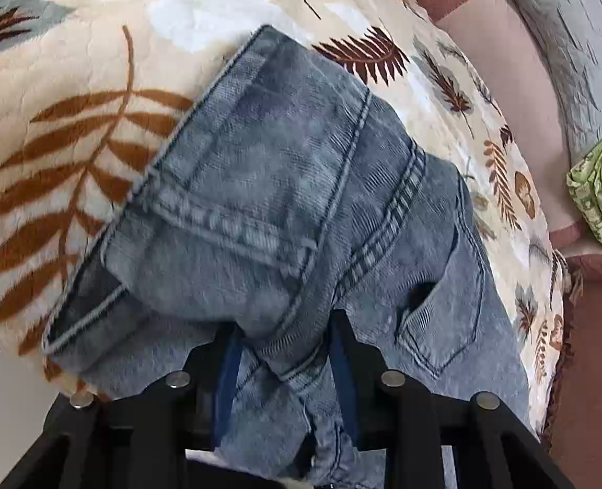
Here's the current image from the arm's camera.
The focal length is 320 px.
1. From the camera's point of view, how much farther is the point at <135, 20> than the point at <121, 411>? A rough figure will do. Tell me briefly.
Just about 6 cm.
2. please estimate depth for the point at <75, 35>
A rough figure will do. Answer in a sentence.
I'd say 10 cm.
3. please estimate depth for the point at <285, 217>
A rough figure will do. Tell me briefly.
Roughly 12 cm from the viewpoint.
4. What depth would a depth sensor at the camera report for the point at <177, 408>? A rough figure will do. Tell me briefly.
Estimated at 6 cm.
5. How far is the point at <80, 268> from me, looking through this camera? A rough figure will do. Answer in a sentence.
The point at <80, 268> sits about 9 cm away.
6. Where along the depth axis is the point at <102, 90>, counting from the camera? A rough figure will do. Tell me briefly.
11 cm, roughly.
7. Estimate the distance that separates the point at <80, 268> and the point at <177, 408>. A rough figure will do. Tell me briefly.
6 cm
